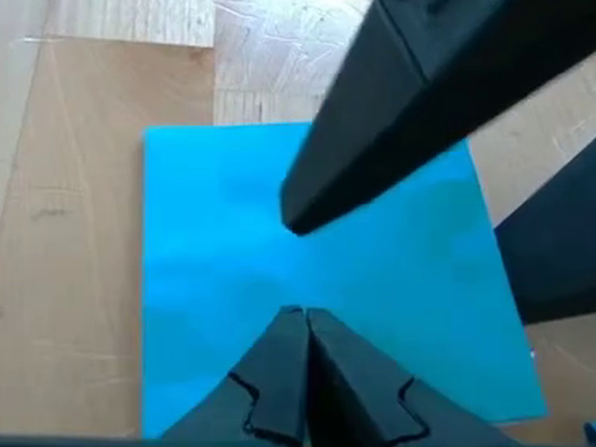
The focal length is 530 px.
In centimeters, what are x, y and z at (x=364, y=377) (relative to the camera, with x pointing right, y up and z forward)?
(0.9, -2.2, 7.5)

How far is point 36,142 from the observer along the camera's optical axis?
0.141 meters

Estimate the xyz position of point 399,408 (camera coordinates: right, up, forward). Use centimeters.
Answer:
(1.2, -2.3, 6.6)

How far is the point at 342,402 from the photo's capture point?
7.2 cm

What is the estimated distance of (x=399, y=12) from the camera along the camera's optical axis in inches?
2.71

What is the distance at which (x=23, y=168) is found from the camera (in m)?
0.137

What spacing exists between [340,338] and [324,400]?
0.037 ft

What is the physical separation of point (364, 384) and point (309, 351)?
16 mm

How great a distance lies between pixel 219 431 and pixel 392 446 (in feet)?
0.062

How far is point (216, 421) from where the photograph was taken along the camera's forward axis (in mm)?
60

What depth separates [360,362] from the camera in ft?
0.259

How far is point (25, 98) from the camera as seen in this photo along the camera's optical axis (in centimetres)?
14.6

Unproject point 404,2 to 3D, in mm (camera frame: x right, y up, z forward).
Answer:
(13, 27, 68)

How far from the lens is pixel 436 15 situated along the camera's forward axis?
0.066 m

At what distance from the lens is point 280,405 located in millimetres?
65
